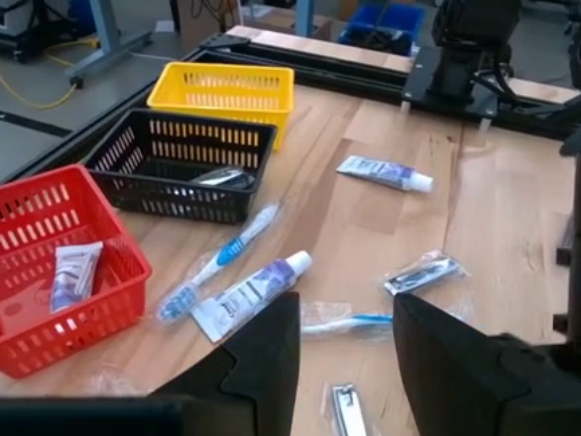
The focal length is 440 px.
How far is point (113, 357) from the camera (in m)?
0.30
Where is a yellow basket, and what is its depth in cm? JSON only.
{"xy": [242, 93], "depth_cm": 54.7}
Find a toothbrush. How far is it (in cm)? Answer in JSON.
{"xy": [176, 305], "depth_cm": 31.5}
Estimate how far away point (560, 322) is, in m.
0.27
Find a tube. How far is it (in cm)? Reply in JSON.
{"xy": [223, 311], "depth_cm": 32.7}
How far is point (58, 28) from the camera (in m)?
2.65
